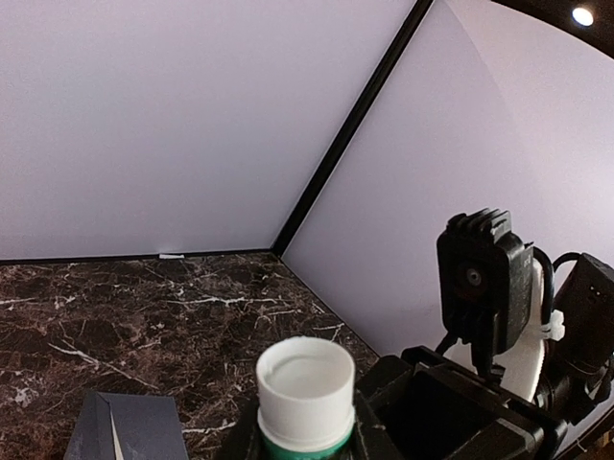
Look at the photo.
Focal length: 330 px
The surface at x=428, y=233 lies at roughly 75.9 centimeters from the camera.
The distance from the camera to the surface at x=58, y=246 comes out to 49.1 centimeters.
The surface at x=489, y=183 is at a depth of 66.7 centimeters.
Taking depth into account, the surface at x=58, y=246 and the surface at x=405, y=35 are 96.4 centimeters apart.
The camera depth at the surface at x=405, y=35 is 76.3 centimeters.
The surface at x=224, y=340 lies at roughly 55.5 centimeters from the camera.
